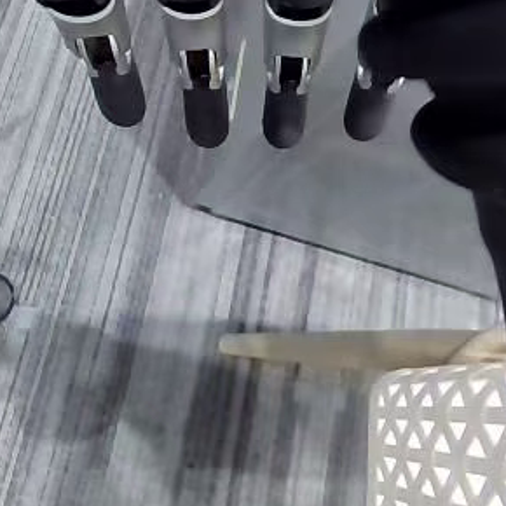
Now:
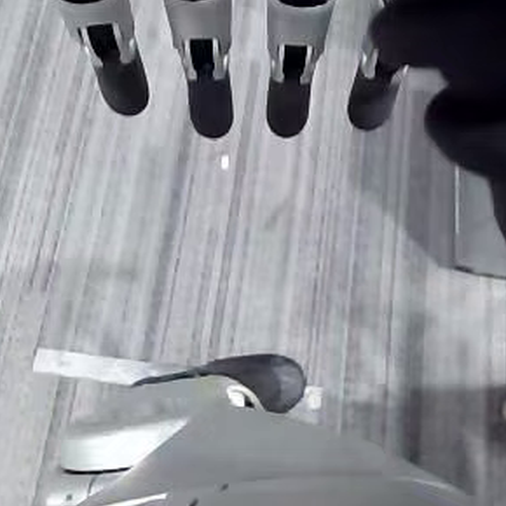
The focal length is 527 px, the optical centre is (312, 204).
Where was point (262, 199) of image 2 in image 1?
[0, 108]
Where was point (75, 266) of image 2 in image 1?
out of view
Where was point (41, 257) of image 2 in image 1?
out of view
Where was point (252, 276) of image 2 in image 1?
out of view
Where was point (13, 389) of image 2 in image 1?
out of view
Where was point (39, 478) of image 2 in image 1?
out of view
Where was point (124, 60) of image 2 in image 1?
on the gripper
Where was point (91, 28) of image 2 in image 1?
on the gripper
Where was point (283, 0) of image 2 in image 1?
on the gripper
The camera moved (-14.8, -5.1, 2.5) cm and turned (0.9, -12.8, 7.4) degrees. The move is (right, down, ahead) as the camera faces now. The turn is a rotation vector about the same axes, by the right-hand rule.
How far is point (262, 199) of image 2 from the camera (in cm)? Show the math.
Same point in image 1: (0, 108)
Lens distortion: small
Without the rotation = (0, 108) rotated by (-0.9, 12.8, -7.4) degrees = (135, 155)
Parallax in x = 135 - 262 = -127 px
Pixels from centre = 135 - 312 = -177 px
Depth = (focal length · move right - pixels from centre · move ahead) / parallax = (527 · (-14.8) - (-177) · 2.5) / (-127) = (-7799.6 - (-442.5)) / (-127) = -7357.1 / (-127) = 57.9 cm
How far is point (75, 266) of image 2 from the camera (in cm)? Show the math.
Same point in image 1: out of view, so can't triangulate
Depth by eye ≈ 53.9 cm
